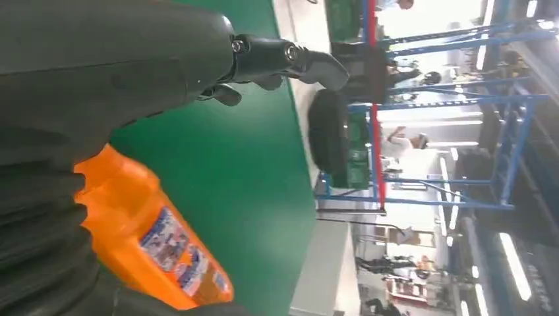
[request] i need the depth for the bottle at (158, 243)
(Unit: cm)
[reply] Maybe 27.9 cm.
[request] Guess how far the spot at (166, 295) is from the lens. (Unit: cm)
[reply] Roughly 29.1 cm from the viewpoint.
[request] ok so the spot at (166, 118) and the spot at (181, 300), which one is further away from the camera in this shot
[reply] The spot at (166, 118) is further.
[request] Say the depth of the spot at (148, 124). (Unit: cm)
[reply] 33.6 cm.
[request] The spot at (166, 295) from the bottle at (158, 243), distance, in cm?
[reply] Roughly 5.8 cm in a straight line.
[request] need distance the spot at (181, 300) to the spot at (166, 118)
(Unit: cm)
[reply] Roughly 21.6 cm in a straight line.
